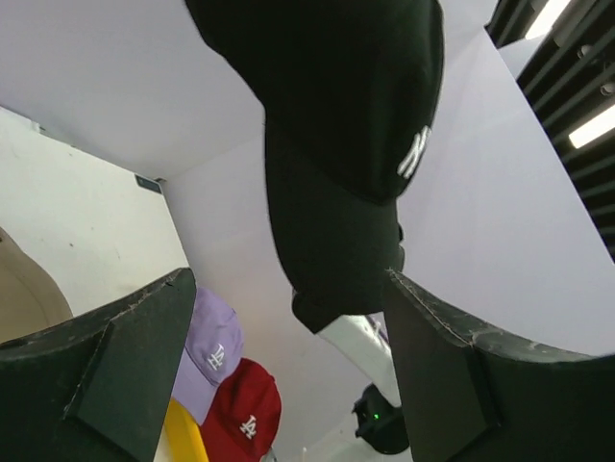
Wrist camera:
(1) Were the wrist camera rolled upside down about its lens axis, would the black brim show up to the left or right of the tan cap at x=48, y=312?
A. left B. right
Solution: A
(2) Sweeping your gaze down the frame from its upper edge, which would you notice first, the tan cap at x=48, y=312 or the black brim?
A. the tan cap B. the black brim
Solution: B
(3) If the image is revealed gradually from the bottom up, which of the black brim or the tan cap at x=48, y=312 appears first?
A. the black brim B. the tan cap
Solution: B
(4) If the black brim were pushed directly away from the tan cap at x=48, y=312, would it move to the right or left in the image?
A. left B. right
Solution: B
